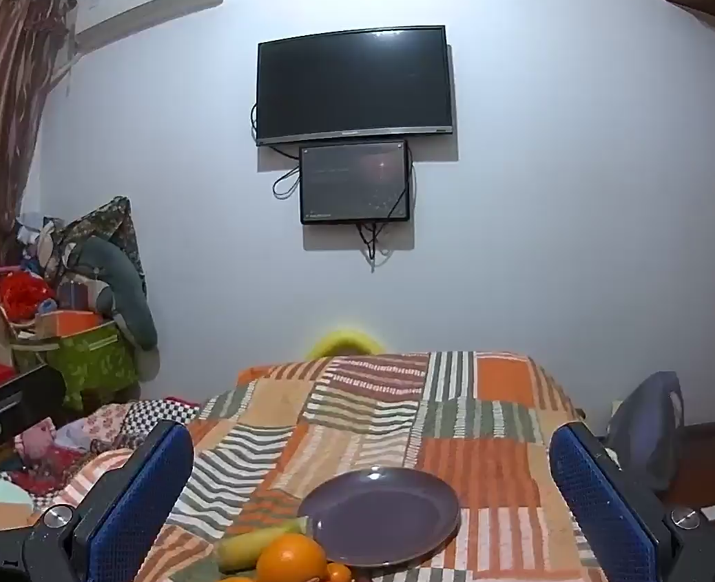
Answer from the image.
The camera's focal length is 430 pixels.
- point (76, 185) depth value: 6 feet.
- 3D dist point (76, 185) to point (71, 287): 2 feet.
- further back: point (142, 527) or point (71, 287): Point (71, 287).
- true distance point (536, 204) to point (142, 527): 5 feet.
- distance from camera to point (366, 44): 5 feet.
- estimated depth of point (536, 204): 5 feet.
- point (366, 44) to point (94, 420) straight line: 5 feet.
